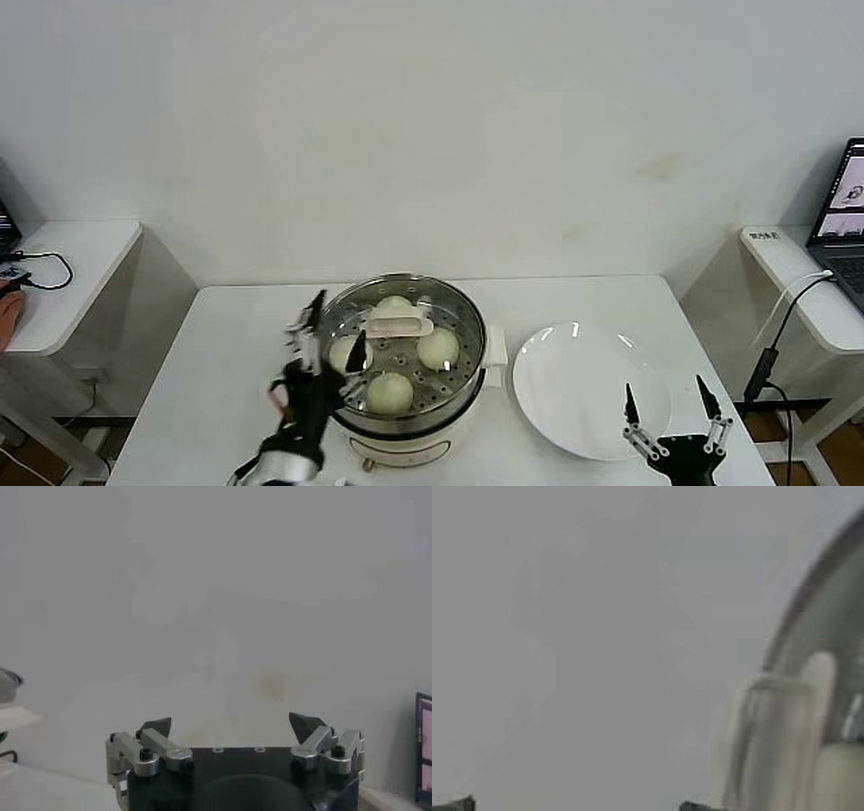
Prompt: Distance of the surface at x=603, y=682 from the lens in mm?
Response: 638

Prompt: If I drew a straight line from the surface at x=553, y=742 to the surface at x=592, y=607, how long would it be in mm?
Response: 166

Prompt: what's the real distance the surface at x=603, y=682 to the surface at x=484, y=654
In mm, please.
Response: 147

